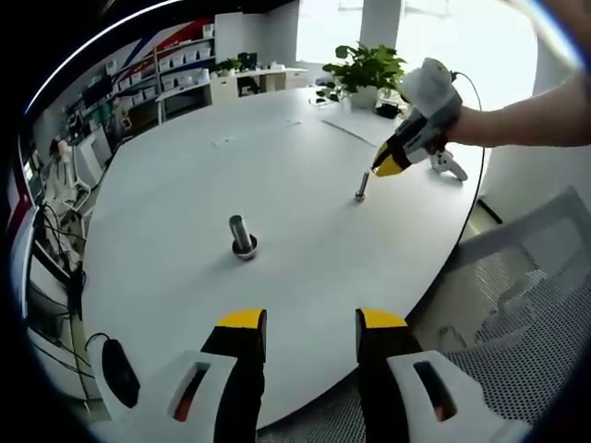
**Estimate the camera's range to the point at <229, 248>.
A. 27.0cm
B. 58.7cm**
A.

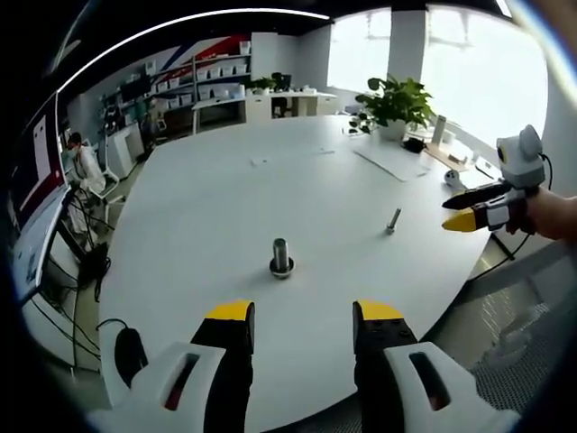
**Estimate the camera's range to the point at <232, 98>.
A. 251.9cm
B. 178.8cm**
A.

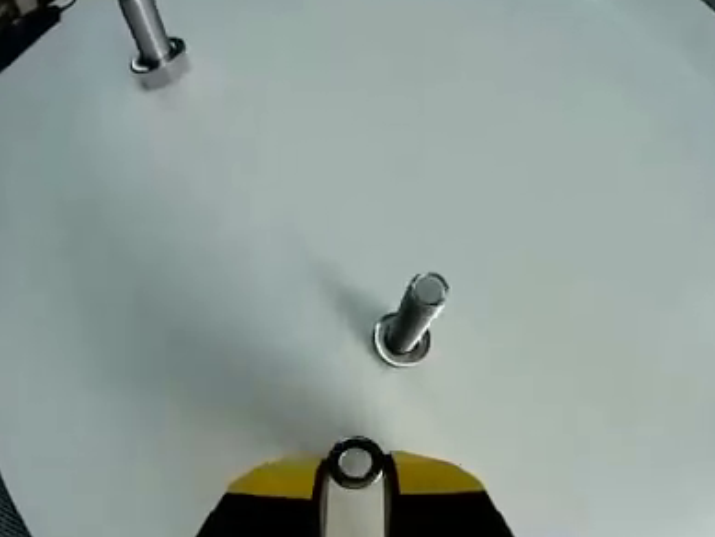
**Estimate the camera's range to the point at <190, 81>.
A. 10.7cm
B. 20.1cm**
B.

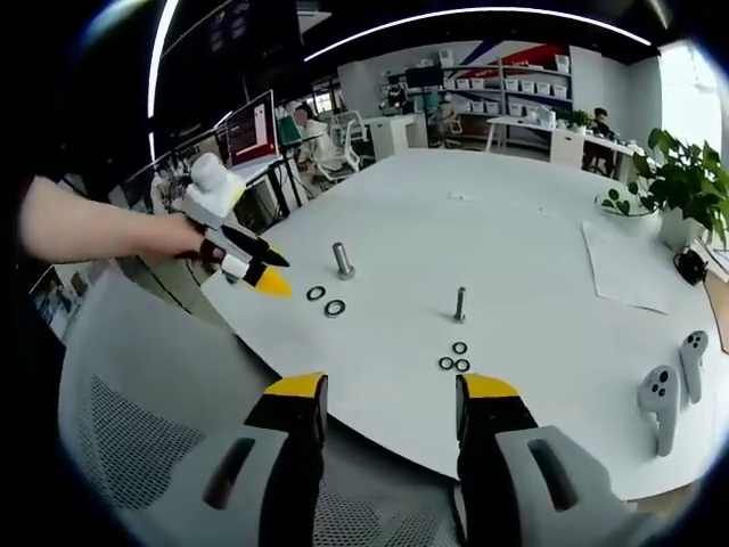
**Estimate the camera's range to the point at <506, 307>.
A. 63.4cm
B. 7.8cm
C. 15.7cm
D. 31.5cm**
D.

